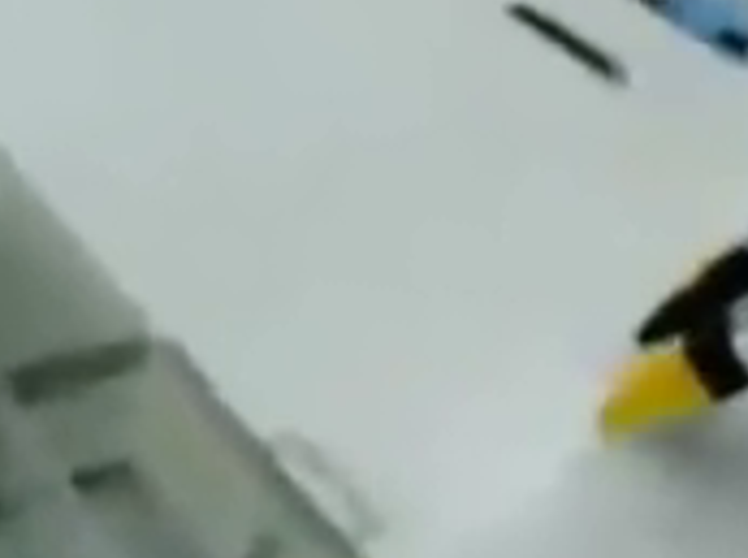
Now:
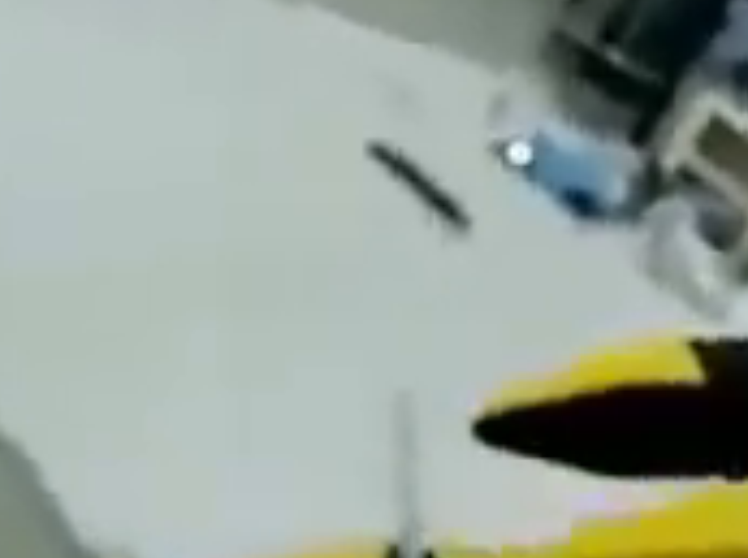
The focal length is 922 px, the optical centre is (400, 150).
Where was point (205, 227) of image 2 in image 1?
[352, 109]
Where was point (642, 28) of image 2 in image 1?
out of view
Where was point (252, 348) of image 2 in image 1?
[415, 221]
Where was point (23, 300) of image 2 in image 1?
[174, 206]
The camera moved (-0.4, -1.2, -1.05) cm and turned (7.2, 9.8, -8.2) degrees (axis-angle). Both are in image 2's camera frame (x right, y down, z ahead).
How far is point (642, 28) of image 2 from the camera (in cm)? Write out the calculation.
Match in image 1: out of view, so can't triangulate
Depth by eye ≈ 214.2 cm
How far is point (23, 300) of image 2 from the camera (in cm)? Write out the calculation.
Match in image 1: (174, 206)
Lens distortion: too large to triangulate
Depth by eye ≈ 35.2 cm
